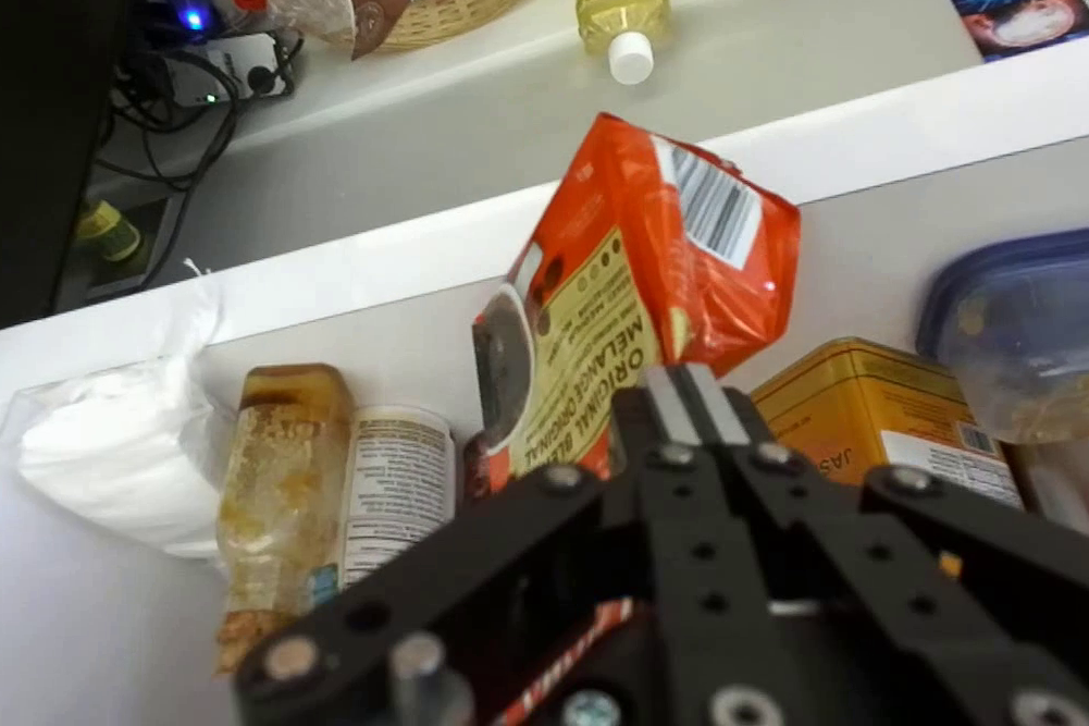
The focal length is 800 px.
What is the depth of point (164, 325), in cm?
33.3
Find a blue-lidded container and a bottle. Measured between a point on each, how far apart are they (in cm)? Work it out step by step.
Blue-lidded container: at (1053, 327), depth ≈ 26.0 cm
Bottle: at (608, 11), depth ≈ 56.3 cm
Difference across the image ≈ 25.3 cm
Depth difference = 56.3 − 26.0 = 30.3 cm
Straight-line distance = √(difference across the image² + depth difference²) = √(25.3² + 30.3²) = 39.5 cm
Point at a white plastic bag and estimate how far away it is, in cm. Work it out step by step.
Location: (125, 439)
Opposite edges: (30, 400), (231, 422)
Span in the image = √((231 − 30)² + (422 − 400)²) = 202 px
True span ≈ 8.3 cm
Depth = focal length × true span / span in the image = 800 × 8.3 / 202 = 32.9 cm
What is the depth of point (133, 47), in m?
0.699
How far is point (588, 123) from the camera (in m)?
0.600
